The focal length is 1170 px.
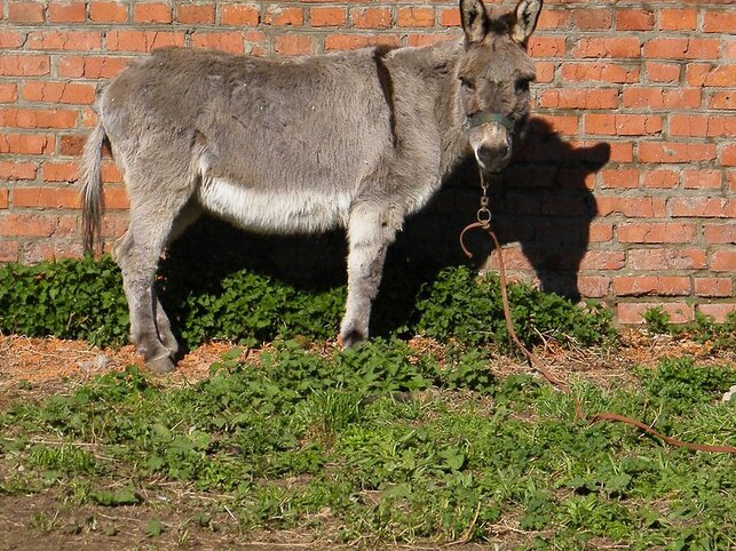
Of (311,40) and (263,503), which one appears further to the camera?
(311,40)

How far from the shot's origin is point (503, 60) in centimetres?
591

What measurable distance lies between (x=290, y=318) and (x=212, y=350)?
45 cm

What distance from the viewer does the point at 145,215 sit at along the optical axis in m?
5.78

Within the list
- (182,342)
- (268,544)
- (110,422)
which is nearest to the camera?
(268,544)

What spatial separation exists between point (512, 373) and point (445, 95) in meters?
1.47

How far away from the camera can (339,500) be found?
4223mm

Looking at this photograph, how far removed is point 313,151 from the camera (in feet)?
19.5

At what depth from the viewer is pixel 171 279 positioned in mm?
6346

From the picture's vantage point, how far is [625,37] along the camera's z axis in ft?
21.3

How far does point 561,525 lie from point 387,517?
60 centimetres

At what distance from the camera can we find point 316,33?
6398mm

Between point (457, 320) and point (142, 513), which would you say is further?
point (457, 320)

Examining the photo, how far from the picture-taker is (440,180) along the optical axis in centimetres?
611

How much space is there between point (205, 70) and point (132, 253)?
0.99 m

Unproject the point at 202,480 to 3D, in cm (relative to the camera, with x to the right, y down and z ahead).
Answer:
(-62, 76, 437)

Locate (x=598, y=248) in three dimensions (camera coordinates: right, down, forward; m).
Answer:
(1.30, -0.15, 6.67)

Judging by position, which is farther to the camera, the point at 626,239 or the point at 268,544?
the point at 626,239

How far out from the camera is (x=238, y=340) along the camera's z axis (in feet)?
20.7

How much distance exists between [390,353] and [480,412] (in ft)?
1.99

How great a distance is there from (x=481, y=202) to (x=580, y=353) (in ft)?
3.23

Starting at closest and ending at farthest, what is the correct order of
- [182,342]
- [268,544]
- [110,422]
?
[268,544] < [110,422] < [182,342]

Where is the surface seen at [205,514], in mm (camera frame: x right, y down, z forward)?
(-569, 838, 4104)
